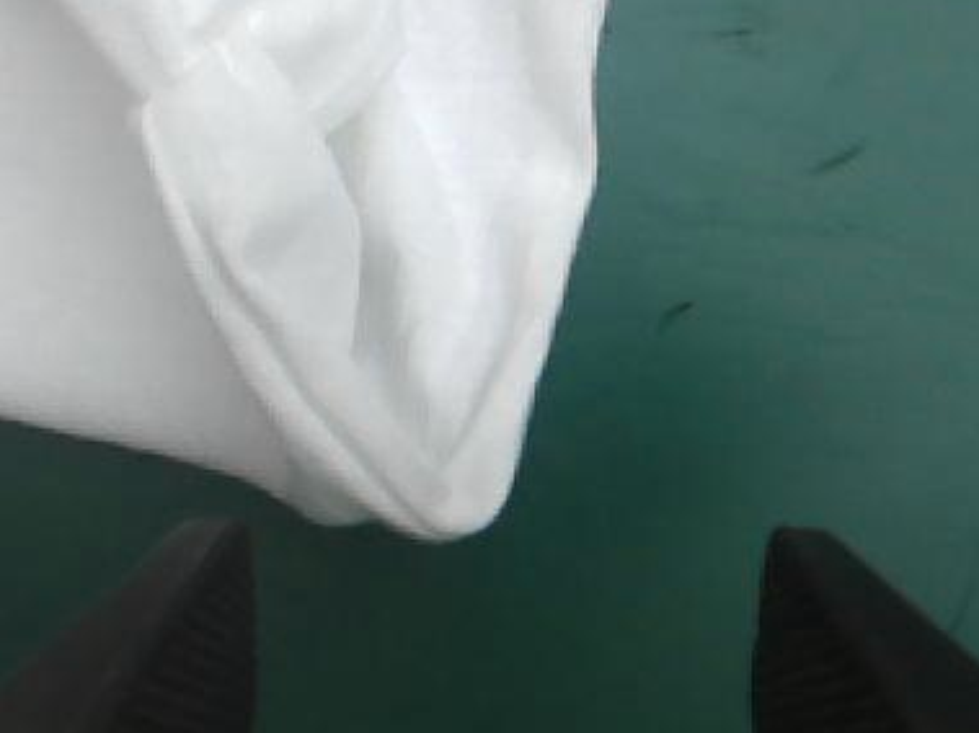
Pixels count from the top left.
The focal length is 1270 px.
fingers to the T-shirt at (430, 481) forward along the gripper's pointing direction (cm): 4
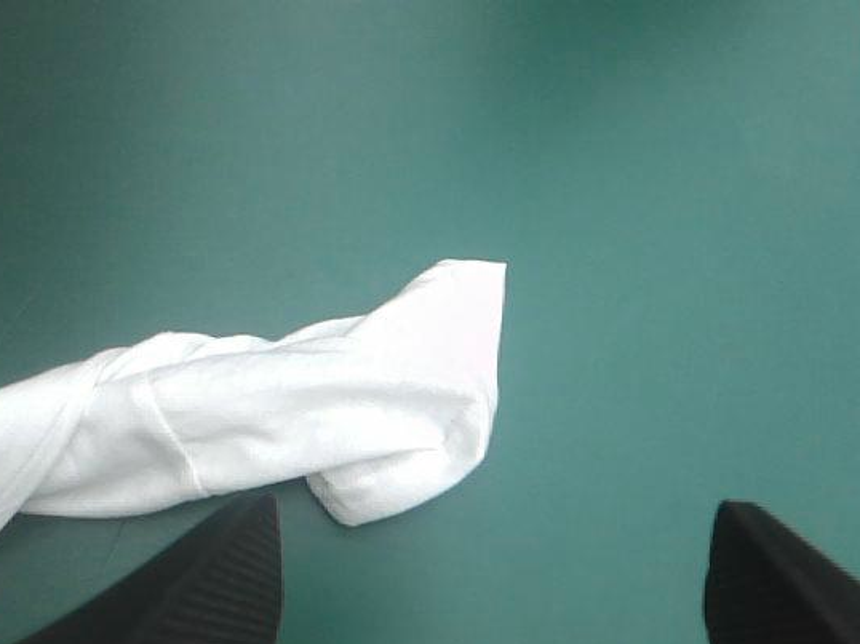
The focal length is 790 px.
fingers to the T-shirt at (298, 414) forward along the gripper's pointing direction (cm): 18
